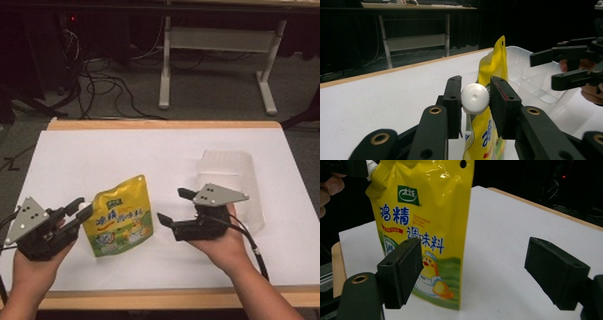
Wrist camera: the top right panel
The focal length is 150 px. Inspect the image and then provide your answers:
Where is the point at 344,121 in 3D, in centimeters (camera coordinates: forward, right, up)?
(31.9, -25.9, -9.1)

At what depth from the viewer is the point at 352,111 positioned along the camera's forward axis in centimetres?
35.4

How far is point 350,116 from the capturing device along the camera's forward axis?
33.6 centimetres

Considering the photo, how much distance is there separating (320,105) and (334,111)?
0.03 m

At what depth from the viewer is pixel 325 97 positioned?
0.35 metres

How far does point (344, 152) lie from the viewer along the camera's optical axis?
25.9 cm

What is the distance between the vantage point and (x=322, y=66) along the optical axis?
134.3cm

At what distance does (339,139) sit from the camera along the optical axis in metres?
0.28

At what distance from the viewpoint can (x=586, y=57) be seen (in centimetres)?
25.2

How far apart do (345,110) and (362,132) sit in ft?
0.25

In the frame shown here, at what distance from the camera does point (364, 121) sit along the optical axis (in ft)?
1.13

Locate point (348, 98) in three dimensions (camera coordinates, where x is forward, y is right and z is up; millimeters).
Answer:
(386, -304, -49)

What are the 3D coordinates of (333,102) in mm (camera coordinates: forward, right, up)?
(347, -311, -54)

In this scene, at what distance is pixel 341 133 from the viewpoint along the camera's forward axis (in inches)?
11.34
